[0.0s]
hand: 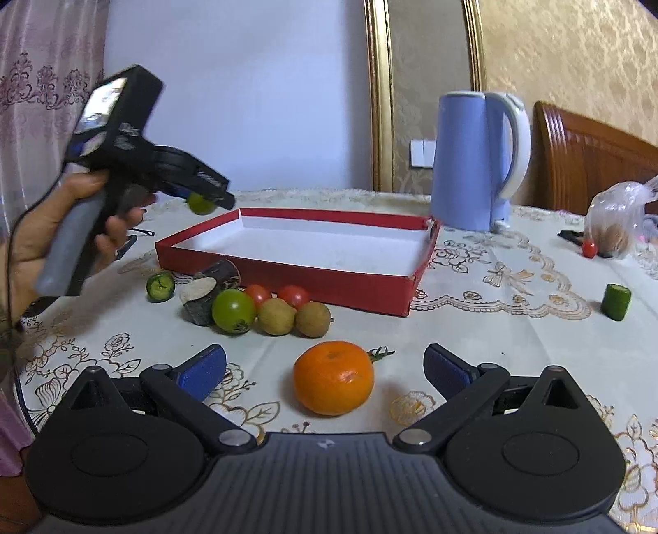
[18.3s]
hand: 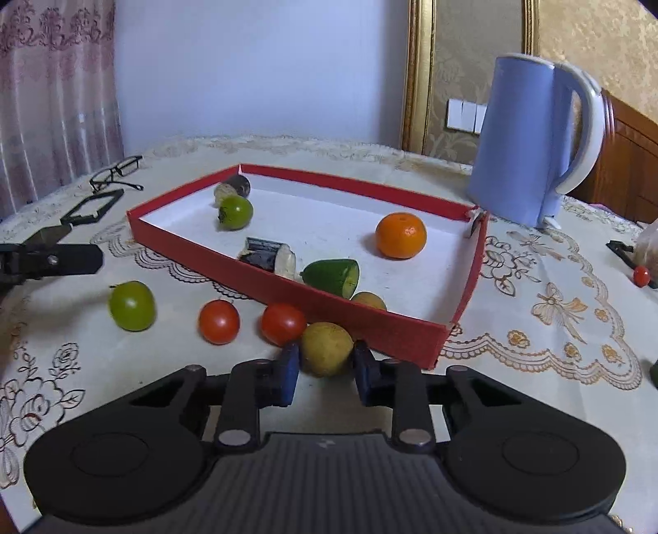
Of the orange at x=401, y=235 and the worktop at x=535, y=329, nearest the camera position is the worktop.
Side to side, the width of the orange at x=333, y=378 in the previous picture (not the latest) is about 4.3 cm.
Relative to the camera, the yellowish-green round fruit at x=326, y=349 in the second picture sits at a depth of 12.9 cm.
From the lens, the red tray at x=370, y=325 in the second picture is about 16.5 cm away.
